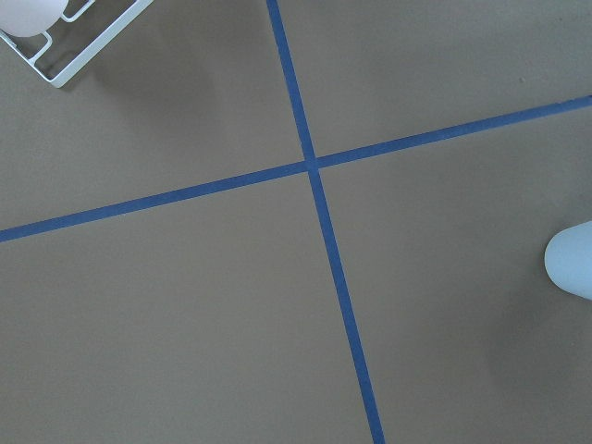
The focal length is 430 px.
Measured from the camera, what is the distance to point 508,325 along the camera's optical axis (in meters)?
0.377

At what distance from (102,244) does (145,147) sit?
9.2cm

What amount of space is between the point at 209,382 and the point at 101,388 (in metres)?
0.092

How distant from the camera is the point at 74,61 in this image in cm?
37.1

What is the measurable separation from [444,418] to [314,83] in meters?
0.314

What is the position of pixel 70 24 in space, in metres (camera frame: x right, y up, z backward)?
(-0.200, 0.177, -0.380)

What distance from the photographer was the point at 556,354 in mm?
376

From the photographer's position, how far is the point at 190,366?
36.8 cm

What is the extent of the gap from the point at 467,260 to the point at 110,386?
1.072ft

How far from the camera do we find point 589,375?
37.6 cm

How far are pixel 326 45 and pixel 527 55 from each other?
18.4 cm

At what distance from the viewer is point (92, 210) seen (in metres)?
0.374

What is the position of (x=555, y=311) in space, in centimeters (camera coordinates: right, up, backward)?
(22.8, -7.7, -37.9)

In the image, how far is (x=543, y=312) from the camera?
14.89 inches

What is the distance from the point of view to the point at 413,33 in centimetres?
39.0

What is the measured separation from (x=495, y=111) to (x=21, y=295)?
17.57 inches

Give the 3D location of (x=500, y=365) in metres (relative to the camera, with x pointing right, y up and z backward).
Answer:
(0.178, -0.123, -0.374)

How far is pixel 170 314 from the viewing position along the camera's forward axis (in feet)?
1.214
